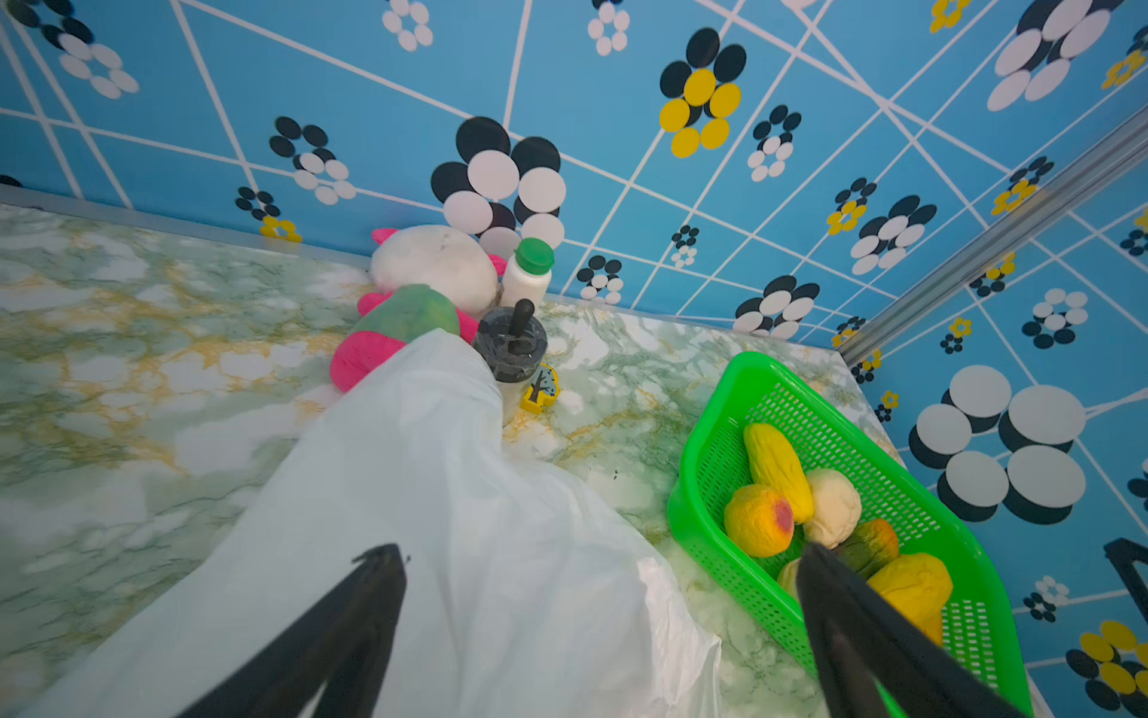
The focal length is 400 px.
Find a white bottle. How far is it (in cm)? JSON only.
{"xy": [532, 262], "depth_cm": 42.2}
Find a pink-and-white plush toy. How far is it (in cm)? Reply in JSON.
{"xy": [432, 273], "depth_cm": 40.0}
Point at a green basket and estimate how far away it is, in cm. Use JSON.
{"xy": [763, 392], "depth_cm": 52.8}
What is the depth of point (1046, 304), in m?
0.593
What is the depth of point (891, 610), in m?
0.069
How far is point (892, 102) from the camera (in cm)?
46.0
